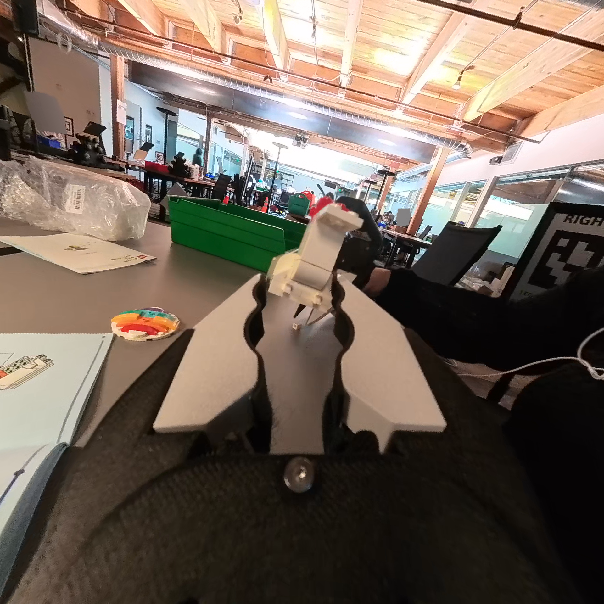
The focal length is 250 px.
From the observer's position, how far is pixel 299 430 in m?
0.205

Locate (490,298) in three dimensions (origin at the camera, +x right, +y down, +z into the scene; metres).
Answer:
(0.297, -0.006, 0.399)

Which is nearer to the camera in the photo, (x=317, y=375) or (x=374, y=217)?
(x=317, y=375)

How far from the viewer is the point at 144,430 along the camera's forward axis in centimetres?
6.1

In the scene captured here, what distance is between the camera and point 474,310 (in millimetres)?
388

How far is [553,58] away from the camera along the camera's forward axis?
2.983 meters

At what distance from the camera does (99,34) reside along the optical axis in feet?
15.913

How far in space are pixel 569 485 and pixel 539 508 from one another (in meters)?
0.029

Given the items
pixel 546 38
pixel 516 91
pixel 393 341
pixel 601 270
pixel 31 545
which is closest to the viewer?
pixel 393 341

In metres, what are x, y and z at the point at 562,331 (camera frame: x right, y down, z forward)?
(0.326, 0.037, 0.318)

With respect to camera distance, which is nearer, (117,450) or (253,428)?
(117,450)

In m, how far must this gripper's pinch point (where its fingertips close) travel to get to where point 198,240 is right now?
0.498

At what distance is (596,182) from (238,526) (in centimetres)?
599.9

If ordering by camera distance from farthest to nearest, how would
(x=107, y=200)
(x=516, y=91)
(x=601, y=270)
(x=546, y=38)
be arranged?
1. (x=516, y=91)
2. (x=546, y=38)
3. (x=107, y=200)
4. (x=601, y=270)

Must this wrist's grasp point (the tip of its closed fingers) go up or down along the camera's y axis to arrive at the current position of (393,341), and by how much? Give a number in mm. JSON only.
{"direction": "down", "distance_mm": 29}

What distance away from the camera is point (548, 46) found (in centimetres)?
308.9

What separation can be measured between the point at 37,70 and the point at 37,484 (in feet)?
26.883

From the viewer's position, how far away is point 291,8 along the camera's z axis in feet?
12.253

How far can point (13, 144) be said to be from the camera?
2.735 meters

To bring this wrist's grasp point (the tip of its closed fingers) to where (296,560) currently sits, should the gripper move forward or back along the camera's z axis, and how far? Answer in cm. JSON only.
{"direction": "back", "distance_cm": 11.2}

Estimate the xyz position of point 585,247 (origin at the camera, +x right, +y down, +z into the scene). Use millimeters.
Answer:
(705, -137, 631)

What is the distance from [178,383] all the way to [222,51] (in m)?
6.912

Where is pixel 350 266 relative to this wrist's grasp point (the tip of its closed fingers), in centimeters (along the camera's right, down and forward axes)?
(7.3, -3.8, 23.1)

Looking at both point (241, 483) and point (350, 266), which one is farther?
point (350, 266)

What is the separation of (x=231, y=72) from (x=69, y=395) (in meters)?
6.716

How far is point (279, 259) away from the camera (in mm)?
145

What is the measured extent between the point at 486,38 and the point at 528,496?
5.309 m
